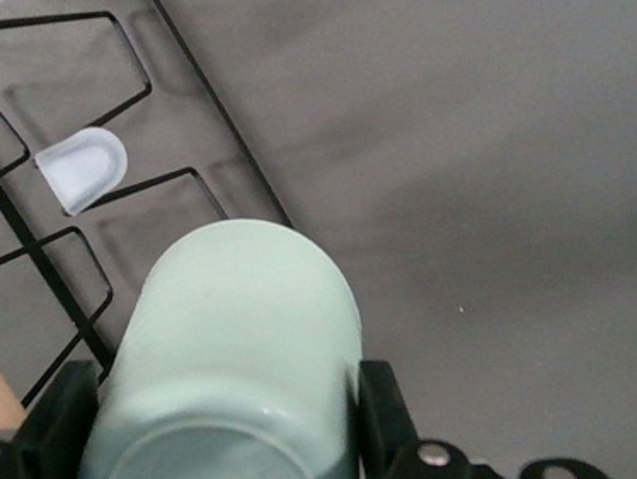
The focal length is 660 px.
width of the capped prong at <79, 169> in mm? Return JSON.
=> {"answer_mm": 25}
From the camera's point of view, is the capped prong at <79, 169> or the cup at <227, 370> farther away? Return JSON.
=> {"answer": "capped prong"}
